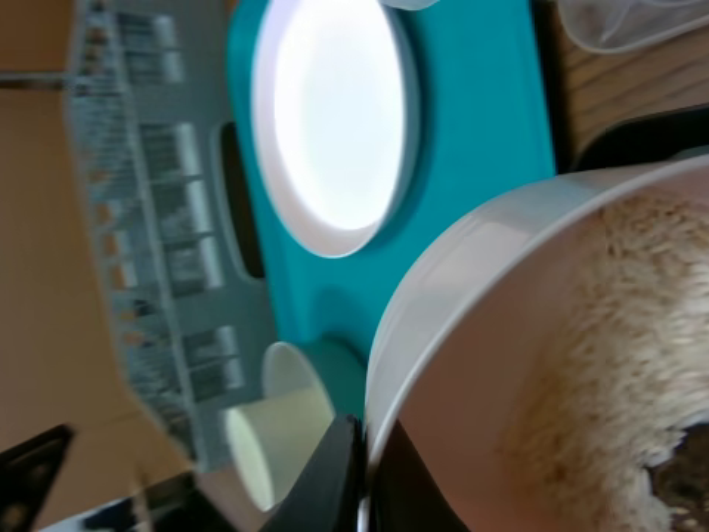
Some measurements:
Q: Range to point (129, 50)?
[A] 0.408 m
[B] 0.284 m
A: [A]
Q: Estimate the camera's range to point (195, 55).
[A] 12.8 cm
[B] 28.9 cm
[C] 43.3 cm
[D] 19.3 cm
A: [C]
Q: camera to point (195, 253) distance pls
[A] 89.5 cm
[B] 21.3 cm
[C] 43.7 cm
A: [C]
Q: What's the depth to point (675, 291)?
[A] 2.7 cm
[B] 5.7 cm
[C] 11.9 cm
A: [C]
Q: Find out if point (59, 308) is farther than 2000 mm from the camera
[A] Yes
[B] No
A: [B]
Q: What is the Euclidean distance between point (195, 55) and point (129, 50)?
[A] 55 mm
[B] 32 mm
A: [A]
